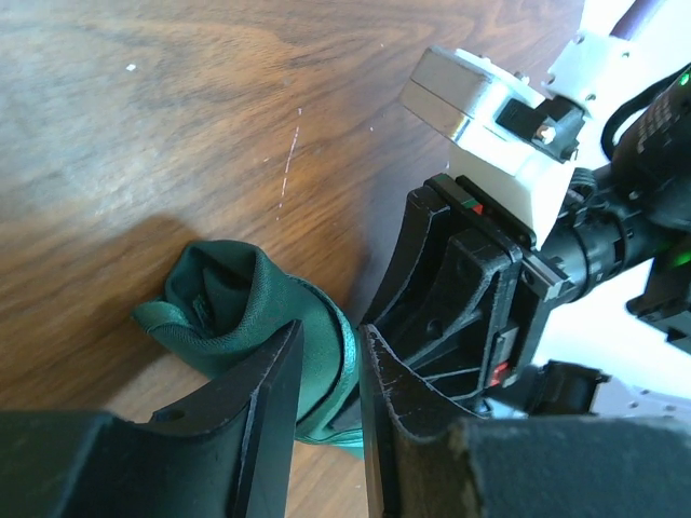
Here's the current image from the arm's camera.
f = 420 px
Checking: how far is the dark green cloth napkin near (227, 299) from my camera right now? I need it in centimeters. A rough figure will do.
Answer:
13 centimeters
In this picture, the dark green cloth napkin is left of the gripper or right?
Answer:
left
